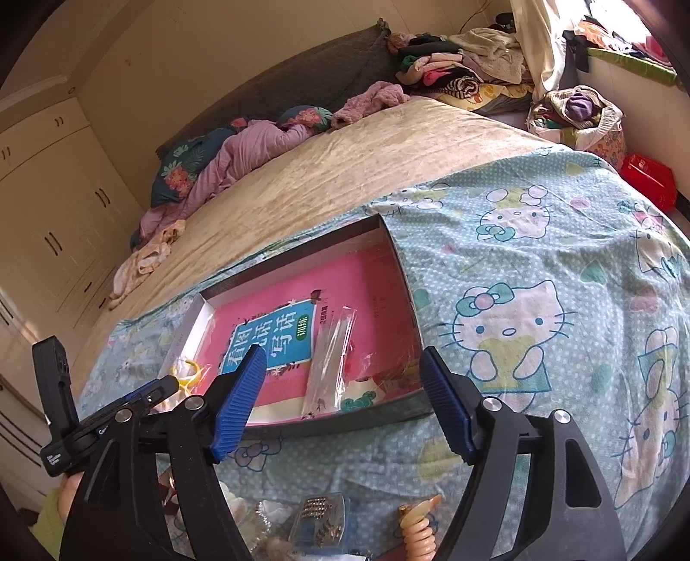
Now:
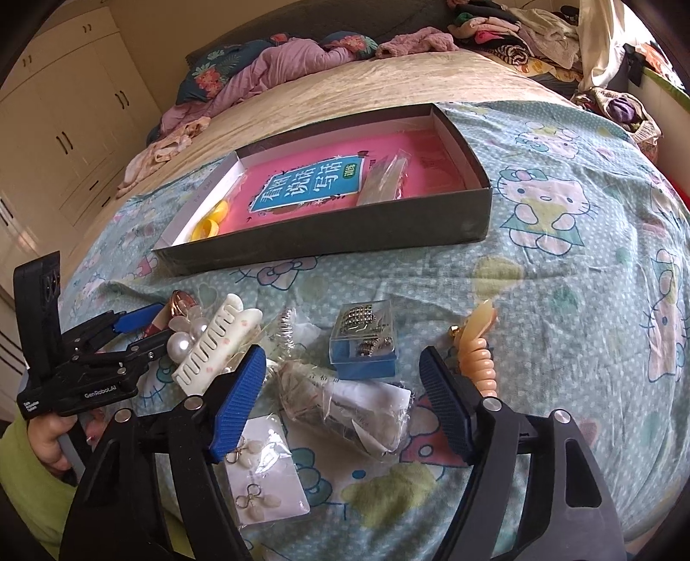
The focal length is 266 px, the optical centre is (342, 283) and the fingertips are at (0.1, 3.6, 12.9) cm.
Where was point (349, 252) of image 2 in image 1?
[308, 435]
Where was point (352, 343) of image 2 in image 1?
[315, 521]
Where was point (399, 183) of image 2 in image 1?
[343, 362]
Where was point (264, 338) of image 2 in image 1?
[246, 521]
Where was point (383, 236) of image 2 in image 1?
[335, 421]
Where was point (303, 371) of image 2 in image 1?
[280, 546]
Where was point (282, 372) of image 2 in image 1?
[265, 547]
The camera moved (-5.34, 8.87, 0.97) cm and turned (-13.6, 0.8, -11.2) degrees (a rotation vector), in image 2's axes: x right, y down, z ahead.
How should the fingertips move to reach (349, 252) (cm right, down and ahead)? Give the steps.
In image 1: (308, 435)
Lens distortion: too large to triangulate
Depth ≈ 19.2 cm
Right of the camera = (x − centre x) × depth / focal length = (349 − 342) × 19.2 / 266 = 0.5 cm
Down from the camera = (y − centre y) × depth / focal length = (252 − 283) × 19.2 / 266 = -2.2 cm
Offset = (right, down, depth) − fingertips = (0.5, -2.2, 19.2) − (0.1, 3.6, 12.9) = (0.4, -5.8, 6.3) cm
Would the fingertips close on that exact spot? no
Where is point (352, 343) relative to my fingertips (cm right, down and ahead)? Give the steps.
In image 1: (315, 521)
Lens distortion: too large to triangulate
Depth ≈ 12.9 cm
Right of the camera = (x − centre x) × depth / focal length = (352 − 342) × 12.9 / 266 = 0.5 cm
Down from the camera = (y − centre y) × depth / focal length = (343 − 283) × 12.9 / 266 = 2.9 cm
Offset = (right, down, depth) − fingertips = (0.5, 2.9, 12.9) − (0.1, 3.6, 12.9) = (0.4, -0.7, 0.0) cm
Would the fingertips close on that exact spot? yes
